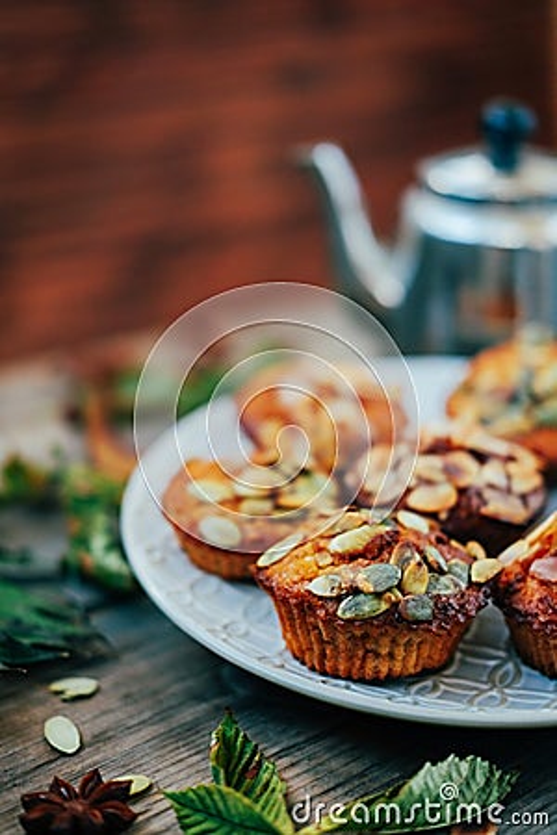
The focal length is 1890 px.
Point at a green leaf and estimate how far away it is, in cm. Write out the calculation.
Location: (95, 529)
Endpoints: (78, 466), (110, 590)
Size in the image = √((110 − 78)² + (590 − 466)²) = 128 px
Actual size ≈ 5.0 cm
Distance from the camera = focal length × actual size ÷ size in the image = 1890 × 5.0 ÷ 128 = 73.8 cm
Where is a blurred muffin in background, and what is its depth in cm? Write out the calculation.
Location: (459, 483)
Endpoints: (355, 468), (546, 500)
Size in the image = √((546 − 355)² + (500 − 468)²) = 194 px
Actual size ≈ 6.9 cm
Distance from the camera = focal length × actual size ÷ size in the image = 1890 × 6.9 ÷ 194 = 67.2 cm
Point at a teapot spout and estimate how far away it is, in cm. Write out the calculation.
Location: (351, 231)
Endpoints: (318, 143), (385, 314)
Size in the image = √((385 − 318)² + (314 − 143)²) = 184 px
Actual size ≈ 8.6 cm
Distance from the camera = focal length × actual size ÷ size in the image = 1890 × 8.6 ÷ 184 = 88.3 cm
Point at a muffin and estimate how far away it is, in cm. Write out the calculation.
Location: (375, 594)
Endpoints: (272, 596), (489, 592)
Size in the image = √((489 − 272)² + (596 − 592)²) = 217 px
Actual size ≈ 7.0 cm
Distance from the camera = focal length × actual size ÷ size in the image = 1890 × 7.0 ÷ 217 = 61.0 cm
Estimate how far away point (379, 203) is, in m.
1.199
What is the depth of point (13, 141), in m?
1.044
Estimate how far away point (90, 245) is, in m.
1.101
